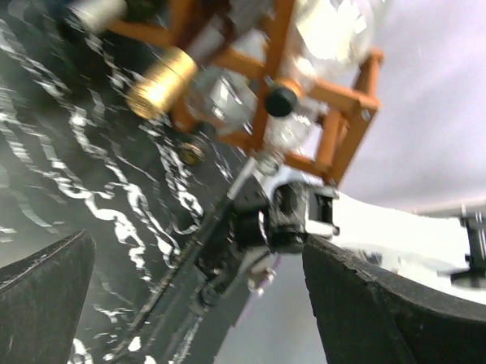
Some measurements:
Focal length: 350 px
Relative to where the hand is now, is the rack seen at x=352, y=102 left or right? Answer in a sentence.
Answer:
In this image, the rack seen at x=352, y=102 sits on the gripper's right.
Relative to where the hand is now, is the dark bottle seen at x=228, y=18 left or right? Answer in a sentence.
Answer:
In this image, the dark bottle seen at x=228, y=18 sits on the gripper's right.
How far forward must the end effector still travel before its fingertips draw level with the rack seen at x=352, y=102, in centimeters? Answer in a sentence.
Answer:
Along where the gripper points, the separation between its tips and the rack seen at x=352, y=102 is 22.6 cm.
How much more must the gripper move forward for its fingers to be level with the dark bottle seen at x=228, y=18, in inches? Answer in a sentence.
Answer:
Along the gripper's pointing direction, the dark bottle seen at x=228, y=18 lies ahead of the fingertips by 10.7 in.
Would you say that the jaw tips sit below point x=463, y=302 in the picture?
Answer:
No.
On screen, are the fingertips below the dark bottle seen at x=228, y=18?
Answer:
Yes.
